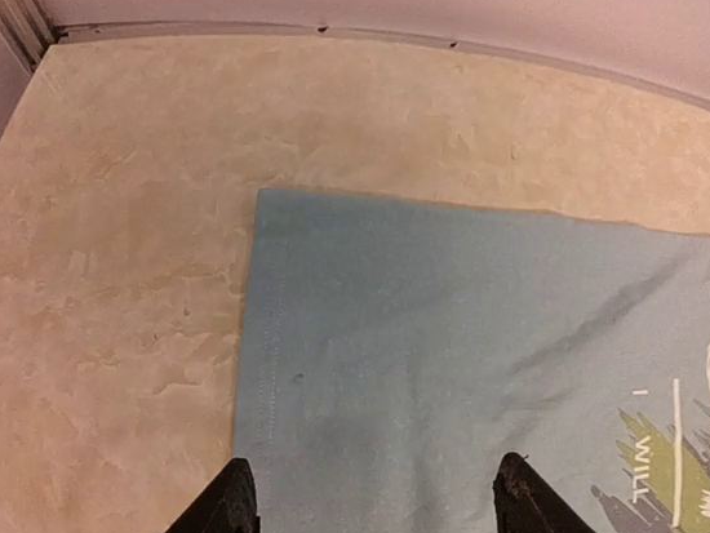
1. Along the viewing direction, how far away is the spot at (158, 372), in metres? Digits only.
0.230
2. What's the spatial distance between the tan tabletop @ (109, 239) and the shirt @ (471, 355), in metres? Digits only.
0.225
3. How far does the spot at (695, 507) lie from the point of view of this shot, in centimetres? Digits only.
20.6
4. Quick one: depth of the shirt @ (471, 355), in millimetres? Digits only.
239
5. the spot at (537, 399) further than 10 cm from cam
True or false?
True
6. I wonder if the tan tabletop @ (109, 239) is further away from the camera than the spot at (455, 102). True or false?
False
